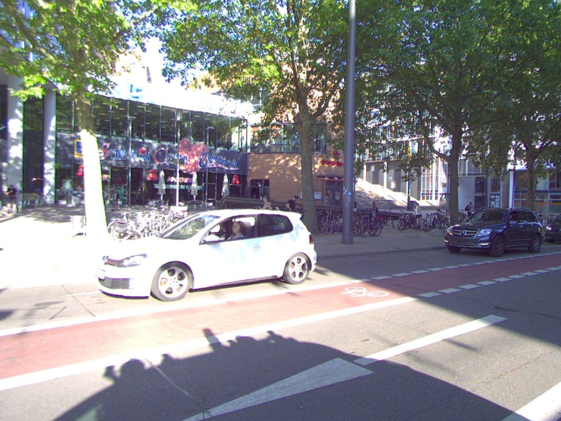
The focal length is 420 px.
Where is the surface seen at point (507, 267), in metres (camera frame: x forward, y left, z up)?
(10.46, -5.88, -1.42)

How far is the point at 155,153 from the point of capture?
135 ft

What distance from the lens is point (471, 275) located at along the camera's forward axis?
910 centimetres

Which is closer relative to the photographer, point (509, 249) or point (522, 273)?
point (522, 273)

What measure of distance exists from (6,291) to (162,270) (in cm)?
282

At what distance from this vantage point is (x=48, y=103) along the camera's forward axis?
3531 cm

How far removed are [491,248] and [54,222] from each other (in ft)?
68.1

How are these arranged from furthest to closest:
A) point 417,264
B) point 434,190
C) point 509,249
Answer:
point 434,190 → point 509,249 → point 417,264

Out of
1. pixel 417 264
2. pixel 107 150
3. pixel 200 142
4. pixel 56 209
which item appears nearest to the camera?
pixel 417 264

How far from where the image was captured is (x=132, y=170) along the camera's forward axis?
39993mm

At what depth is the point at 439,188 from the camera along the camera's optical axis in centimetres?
6948

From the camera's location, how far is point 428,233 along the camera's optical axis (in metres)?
21.1

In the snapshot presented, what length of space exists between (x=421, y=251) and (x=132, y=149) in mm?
32683

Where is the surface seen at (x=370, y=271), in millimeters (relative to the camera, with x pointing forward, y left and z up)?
(9714, -2126, -1384)

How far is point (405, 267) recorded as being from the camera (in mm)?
10380

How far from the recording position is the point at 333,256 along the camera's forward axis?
12517mm

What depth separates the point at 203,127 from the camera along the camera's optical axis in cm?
4389

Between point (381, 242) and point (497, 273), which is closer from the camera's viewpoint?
point (497, 273)

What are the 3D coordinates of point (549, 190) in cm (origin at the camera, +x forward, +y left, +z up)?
(5403, -3640, 264)

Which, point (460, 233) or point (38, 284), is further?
point (460, 233)

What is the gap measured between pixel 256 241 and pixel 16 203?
1041 inches

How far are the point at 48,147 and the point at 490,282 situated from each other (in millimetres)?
36222

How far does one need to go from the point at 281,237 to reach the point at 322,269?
2.29 meters
